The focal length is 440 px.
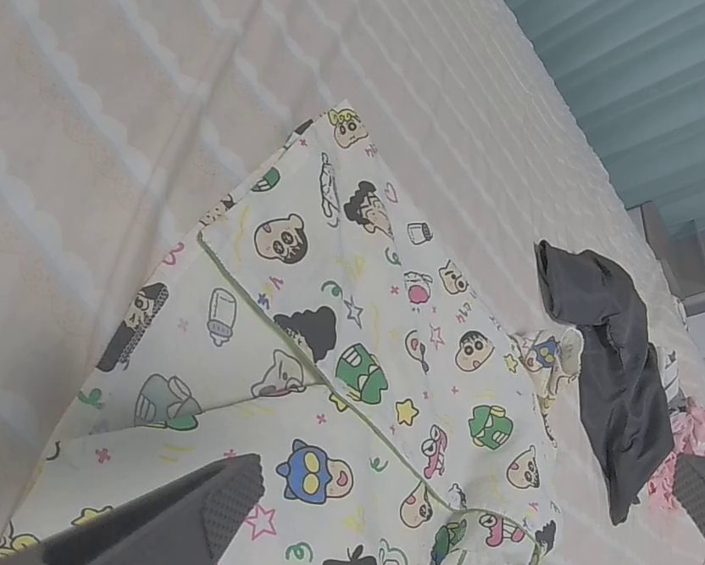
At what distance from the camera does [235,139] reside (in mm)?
344

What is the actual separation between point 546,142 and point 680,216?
1.17 meters

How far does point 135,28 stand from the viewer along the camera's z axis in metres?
0.30

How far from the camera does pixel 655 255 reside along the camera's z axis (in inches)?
56.39

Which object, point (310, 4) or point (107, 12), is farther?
point (310, 4)

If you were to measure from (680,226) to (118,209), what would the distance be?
6.741 feet

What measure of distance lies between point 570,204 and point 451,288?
563 mm

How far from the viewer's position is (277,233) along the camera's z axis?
34.4cm

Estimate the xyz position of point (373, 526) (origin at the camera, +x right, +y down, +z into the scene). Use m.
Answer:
(0.009, 0.188, 0.322)

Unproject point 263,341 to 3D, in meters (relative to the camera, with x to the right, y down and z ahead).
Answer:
(-0.063, 0.041, 0.316)

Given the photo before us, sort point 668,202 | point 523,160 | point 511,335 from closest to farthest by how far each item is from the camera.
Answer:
point 511,335, point 523,160, point 668,202

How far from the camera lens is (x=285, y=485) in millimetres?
289

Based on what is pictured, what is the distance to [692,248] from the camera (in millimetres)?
1544

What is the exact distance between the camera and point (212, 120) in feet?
1.10

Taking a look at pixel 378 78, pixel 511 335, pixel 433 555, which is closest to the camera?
pixel 433 555

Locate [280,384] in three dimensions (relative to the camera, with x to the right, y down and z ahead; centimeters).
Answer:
(-5.2, 7.2, 31.4)

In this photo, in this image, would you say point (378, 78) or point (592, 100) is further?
point (592, 100)

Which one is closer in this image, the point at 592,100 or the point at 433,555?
the point at 433,555

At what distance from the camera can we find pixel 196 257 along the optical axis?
0.982 feet

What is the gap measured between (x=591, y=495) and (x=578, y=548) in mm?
95

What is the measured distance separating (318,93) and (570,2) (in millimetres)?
1213

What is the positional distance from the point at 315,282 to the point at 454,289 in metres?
0.19

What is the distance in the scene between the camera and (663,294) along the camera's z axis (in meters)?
1.17
